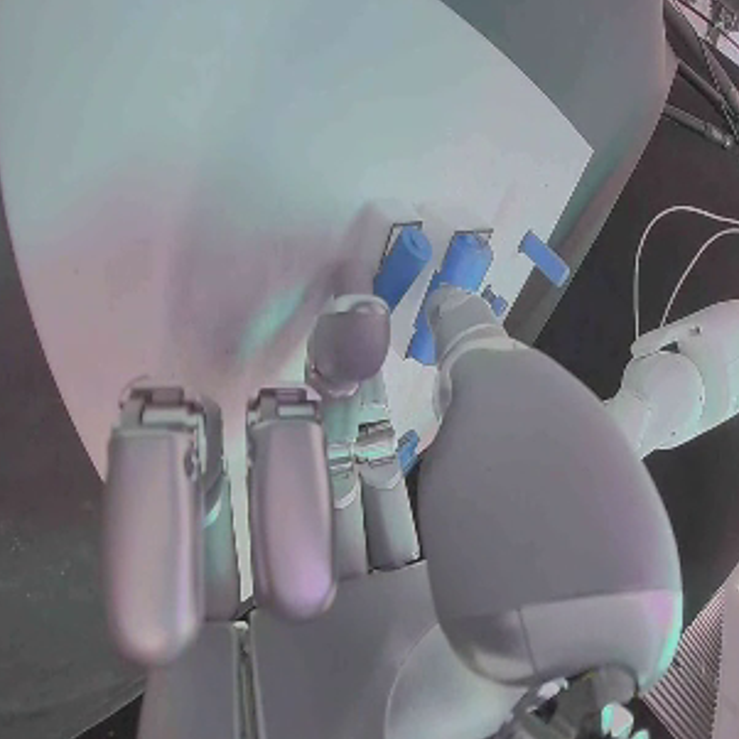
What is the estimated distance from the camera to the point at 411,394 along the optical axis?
284 millimetres

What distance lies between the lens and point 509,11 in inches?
3.92

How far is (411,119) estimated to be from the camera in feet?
0.357

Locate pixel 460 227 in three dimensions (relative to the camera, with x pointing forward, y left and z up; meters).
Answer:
(0.175, -0.050, 0.065)

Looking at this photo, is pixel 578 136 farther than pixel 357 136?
Yes

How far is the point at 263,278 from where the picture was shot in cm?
11.1

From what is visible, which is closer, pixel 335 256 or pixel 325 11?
pixel 325 11

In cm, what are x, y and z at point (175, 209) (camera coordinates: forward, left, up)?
(7.6, 5.2, 3.3)

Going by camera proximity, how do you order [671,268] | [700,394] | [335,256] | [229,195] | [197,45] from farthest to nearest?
[671,268] → [700,394] → [335,256] → [229,195] → [197,45]

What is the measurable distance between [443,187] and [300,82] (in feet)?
0.286

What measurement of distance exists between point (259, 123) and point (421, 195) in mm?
82

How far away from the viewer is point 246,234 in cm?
9.6

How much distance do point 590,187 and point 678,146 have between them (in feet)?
1.351

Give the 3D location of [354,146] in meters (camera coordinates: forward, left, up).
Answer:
(0.102, 0.006, 0.060)

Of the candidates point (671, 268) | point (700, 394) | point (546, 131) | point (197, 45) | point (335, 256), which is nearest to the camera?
point (197, 45)

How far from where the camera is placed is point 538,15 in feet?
0.359

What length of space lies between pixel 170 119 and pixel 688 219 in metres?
0.825

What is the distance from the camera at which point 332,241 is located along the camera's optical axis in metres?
0.122

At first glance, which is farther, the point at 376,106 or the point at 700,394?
the point at 700,394

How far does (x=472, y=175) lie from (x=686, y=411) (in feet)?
1.050

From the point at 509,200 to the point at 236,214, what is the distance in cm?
17.7

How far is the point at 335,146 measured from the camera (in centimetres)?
9.8

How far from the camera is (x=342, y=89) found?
8.6 centimetres
